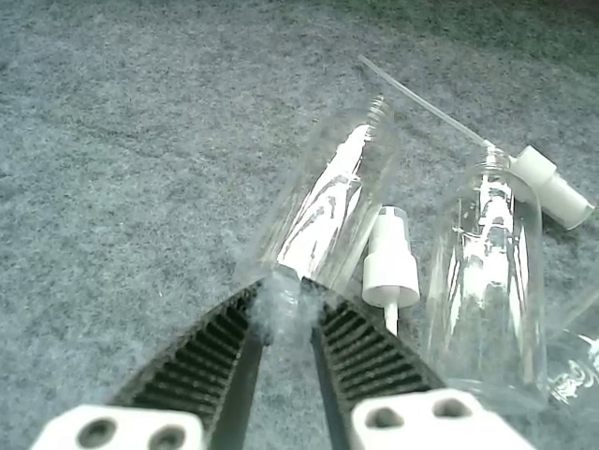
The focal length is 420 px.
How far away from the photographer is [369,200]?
165 millimetres

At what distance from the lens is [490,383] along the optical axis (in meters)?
0.142

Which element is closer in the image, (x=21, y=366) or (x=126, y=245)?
(x=21, y=366)

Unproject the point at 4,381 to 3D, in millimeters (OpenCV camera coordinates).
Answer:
(-114, 60, 162)

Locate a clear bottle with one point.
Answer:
(323, 202)

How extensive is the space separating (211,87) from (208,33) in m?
0.046

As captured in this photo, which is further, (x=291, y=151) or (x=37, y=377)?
(x=291, y=151)

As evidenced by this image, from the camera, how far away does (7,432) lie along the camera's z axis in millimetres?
153

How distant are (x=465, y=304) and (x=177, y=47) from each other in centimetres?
21.4

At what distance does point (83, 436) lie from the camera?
72mm

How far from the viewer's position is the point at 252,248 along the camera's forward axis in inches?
7.57

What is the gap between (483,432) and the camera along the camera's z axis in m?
0.071

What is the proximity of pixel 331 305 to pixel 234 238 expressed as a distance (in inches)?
3.50

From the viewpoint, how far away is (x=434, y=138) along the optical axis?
229mm

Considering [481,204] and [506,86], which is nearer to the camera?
[481,204]

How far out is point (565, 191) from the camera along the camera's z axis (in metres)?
0.197

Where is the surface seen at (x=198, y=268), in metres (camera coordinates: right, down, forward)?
(-0.045, 0.019, 0.187)

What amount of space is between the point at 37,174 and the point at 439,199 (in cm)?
19.7
